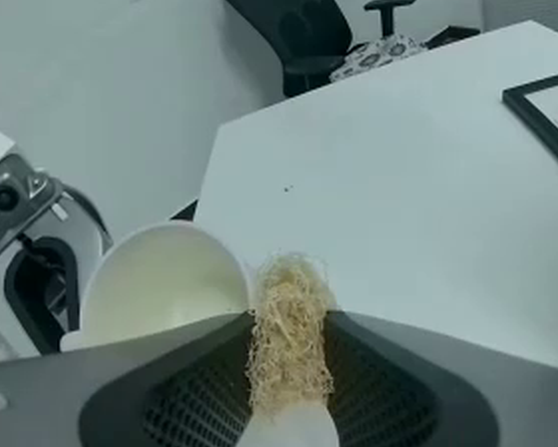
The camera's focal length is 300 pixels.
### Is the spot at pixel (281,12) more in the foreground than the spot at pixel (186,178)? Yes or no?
Yes.

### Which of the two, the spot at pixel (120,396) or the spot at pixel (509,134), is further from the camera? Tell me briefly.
The more distant is the spot at pixel (509,134).

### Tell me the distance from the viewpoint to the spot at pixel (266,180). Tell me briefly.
It's 37.0 cm away.

